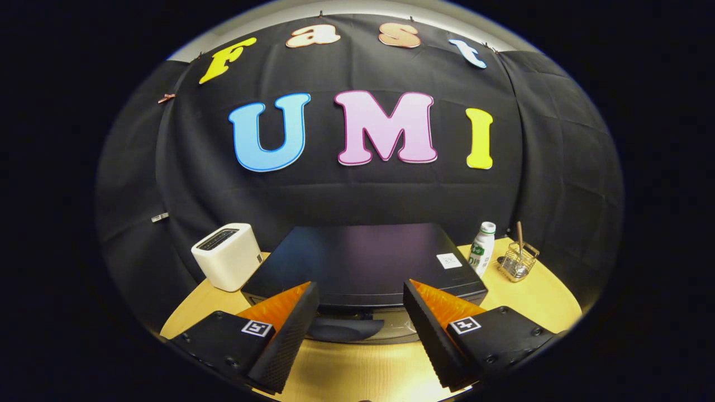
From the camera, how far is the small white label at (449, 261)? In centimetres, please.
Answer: 23.8
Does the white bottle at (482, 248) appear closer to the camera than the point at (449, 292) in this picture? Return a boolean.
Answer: False
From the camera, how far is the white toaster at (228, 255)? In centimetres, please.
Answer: 35.5
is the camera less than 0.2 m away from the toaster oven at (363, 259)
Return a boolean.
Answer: False
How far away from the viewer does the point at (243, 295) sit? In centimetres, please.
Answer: 18.2
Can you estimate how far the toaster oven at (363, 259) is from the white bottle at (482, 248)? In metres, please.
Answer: 0.297
